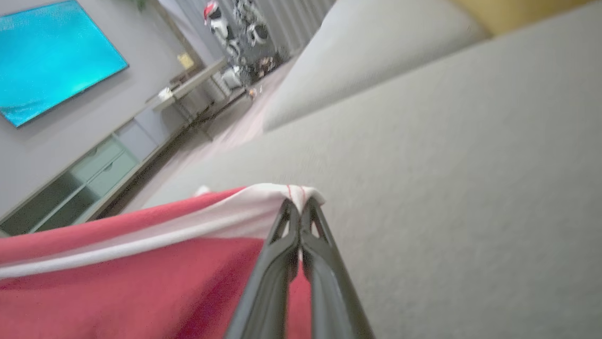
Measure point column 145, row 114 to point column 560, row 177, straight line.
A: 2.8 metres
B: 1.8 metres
A
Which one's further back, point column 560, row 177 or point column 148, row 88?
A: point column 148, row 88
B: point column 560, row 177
A
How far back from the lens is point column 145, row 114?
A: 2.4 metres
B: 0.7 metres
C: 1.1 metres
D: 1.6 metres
A
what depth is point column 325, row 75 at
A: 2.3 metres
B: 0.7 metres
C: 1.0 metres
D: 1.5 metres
B
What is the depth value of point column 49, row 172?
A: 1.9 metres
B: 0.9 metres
A
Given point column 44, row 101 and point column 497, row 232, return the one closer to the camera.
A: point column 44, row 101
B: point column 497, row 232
B
